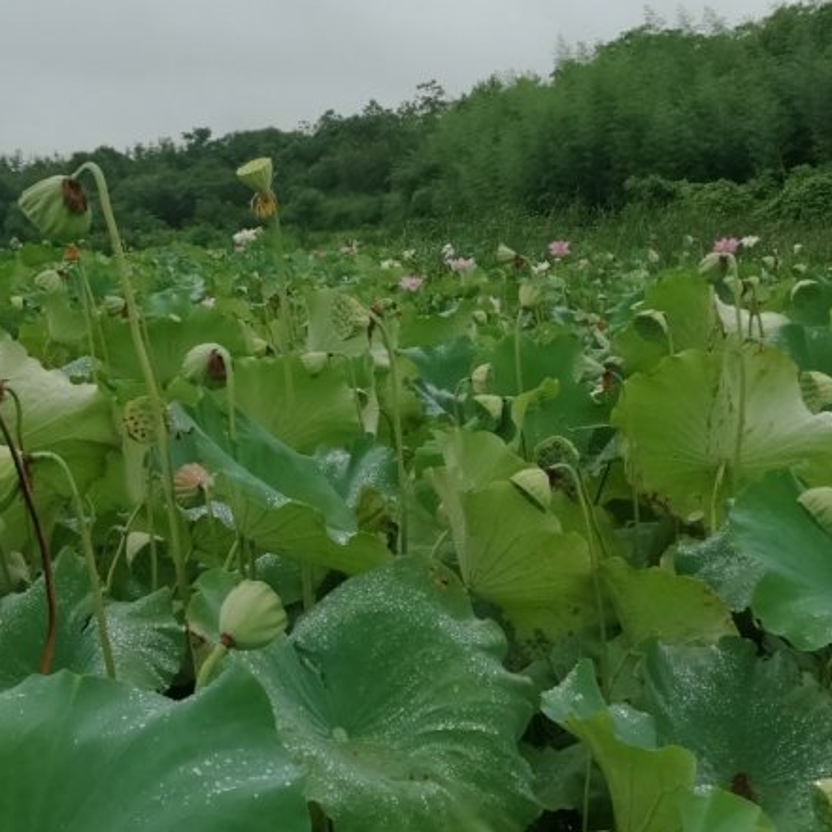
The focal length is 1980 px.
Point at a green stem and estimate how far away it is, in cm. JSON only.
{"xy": [146, 376], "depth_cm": 230.9}
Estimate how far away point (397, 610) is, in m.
2.110
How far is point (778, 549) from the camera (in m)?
2.413
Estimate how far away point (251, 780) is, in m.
1.550
